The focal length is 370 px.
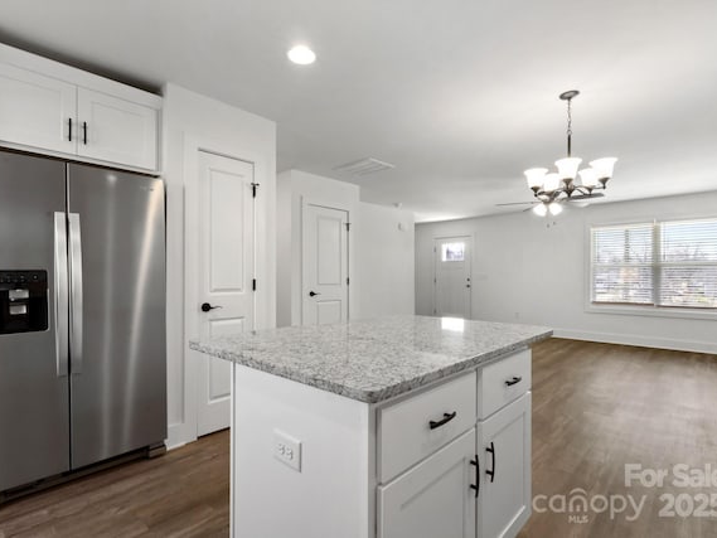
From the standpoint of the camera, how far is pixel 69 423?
1.98m

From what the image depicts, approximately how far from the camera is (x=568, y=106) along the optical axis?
2.83 meters

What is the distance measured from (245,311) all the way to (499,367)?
2.07 meters

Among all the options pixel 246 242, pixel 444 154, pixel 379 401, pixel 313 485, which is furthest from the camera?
pixel 444 154

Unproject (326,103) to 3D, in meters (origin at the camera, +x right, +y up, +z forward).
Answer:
(-0.24, 1.26, 2.84)

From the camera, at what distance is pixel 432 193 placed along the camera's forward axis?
583cm

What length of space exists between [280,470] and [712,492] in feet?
8.02

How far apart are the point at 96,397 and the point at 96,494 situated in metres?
0.49

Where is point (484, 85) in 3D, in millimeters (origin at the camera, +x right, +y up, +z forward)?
(849, 1242, 2531)

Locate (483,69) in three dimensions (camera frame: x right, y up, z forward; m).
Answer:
(0.78, 1.25, 2.35)

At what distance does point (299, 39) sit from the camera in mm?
2053

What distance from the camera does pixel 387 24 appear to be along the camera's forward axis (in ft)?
6.31

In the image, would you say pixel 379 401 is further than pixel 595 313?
No

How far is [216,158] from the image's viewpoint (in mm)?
2763

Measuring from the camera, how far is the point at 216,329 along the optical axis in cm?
273

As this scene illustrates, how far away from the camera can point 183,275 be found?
8.34ft

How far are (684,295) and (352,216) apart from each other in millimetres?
5285

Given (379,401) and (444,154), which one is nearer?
(379,401)

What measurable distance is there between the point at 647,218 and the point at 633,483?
542 cm

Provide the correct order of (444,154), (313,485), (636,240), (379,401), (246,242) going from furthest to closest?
(636,240), (444,154), (246,242), (313,485), (379,401)

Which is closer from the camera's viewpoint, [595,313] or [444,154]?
[444,154]

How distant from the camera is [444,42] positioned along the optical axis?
207 centimetres

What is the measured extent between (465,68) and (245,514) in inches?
101
